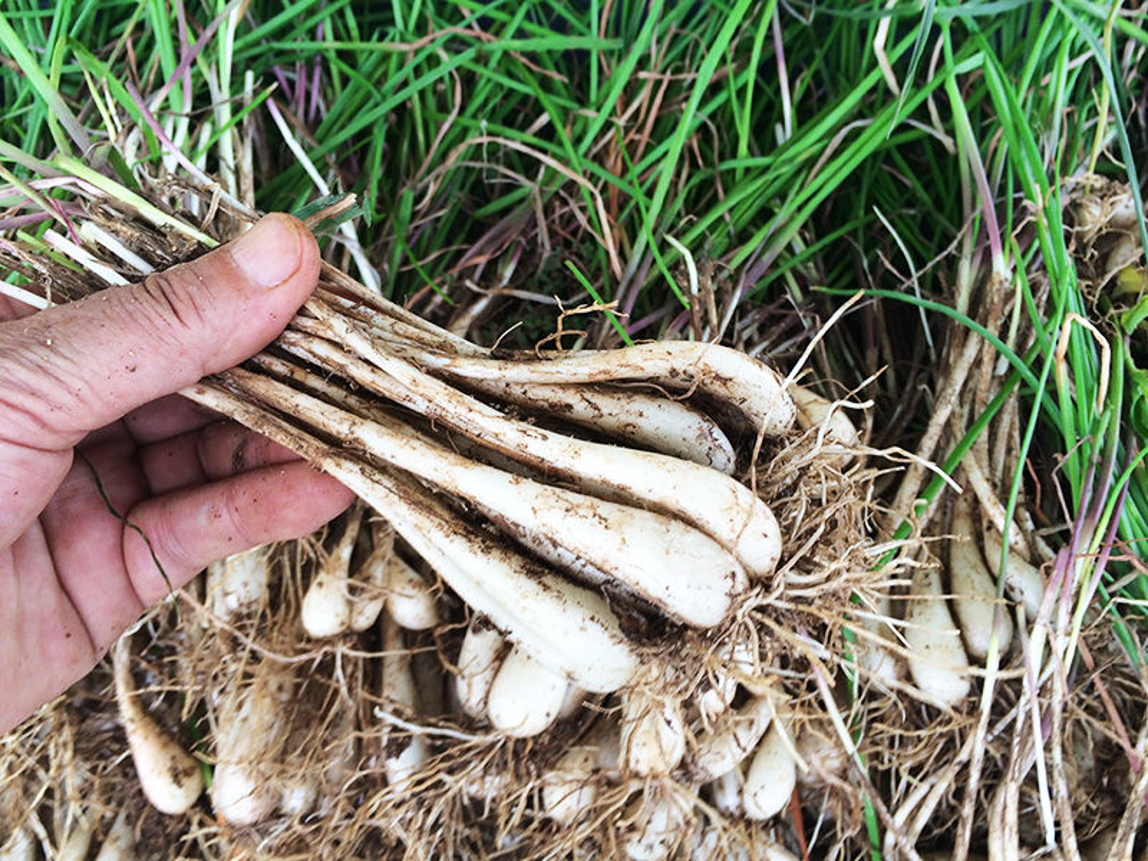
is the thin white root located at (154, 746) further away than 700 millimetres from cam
no

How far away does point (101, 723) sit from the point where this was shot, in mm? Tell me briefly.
Somewhere near 304 millimetres.

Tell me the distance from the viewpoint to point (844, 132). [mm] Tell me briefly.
About 277 millimetres from the camera.

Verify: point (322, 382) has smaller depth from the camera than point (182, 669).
yes

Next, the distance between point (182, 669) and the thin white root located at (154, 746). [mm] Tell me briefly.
~22 millimetres

